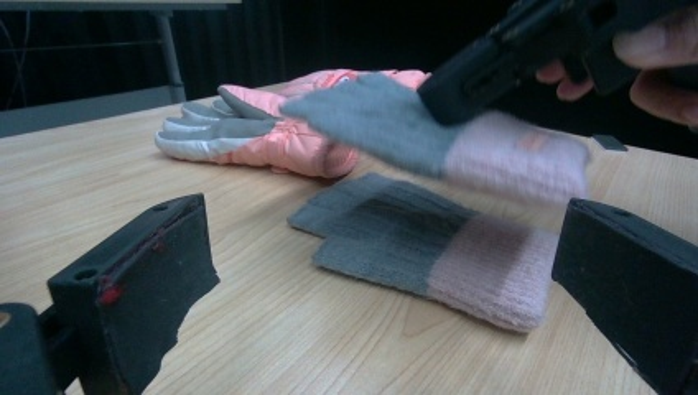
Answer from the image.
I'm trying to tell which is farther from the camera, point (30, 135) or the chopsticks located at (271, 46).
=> I don't see any chopsticks in this image.
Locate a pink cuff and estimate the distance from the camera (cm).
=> (512, 158), 14 cm
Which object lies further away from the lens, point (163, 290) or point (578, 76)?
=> Point (578, 76)
